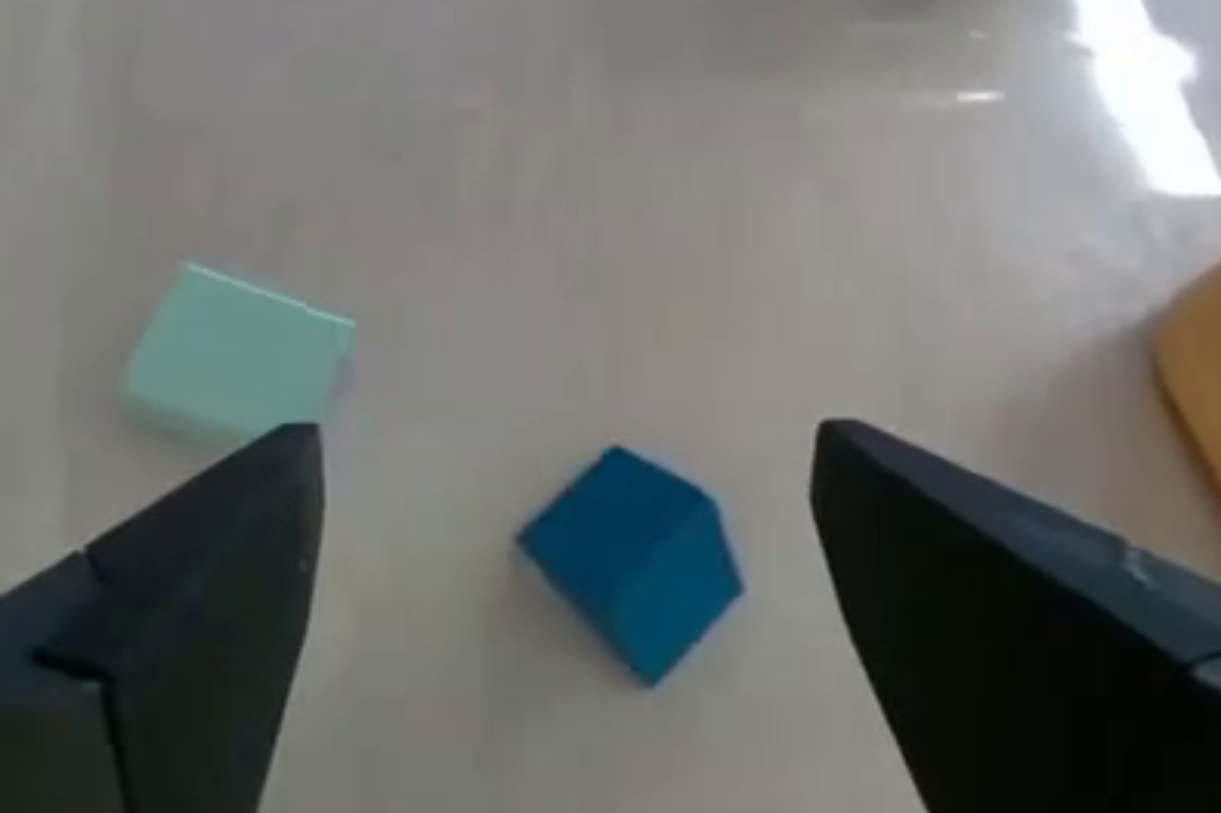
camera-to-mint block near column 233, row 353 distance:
19.5 cm
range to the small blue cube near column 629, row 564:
19.5 cm
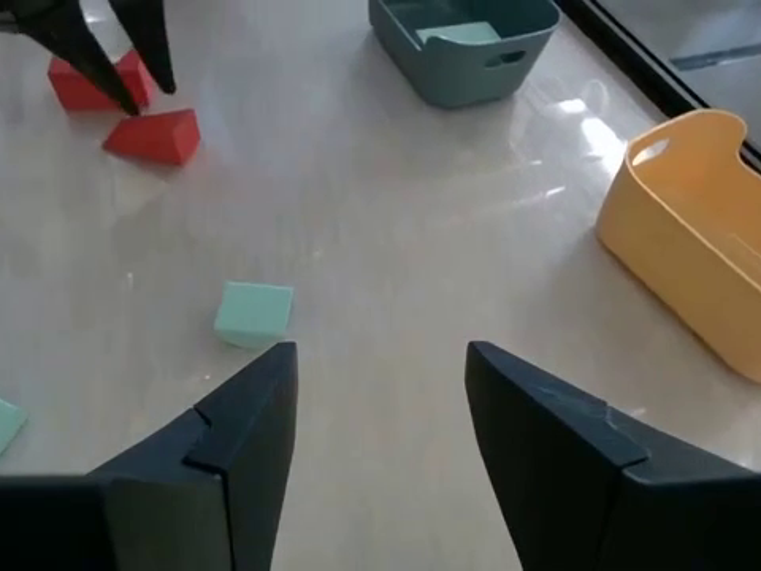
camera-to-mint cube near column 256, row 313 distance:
26.6 cm
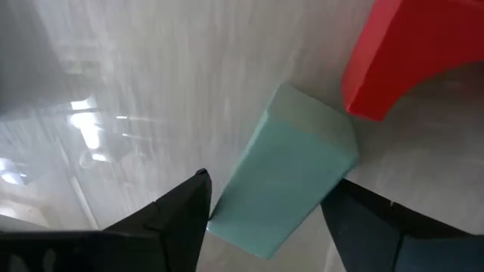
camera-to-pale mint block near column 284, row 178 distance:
7.8 cm
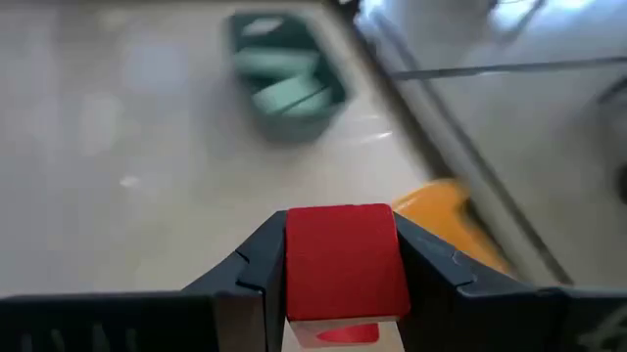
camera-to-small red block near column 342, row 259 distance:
7.9 cm
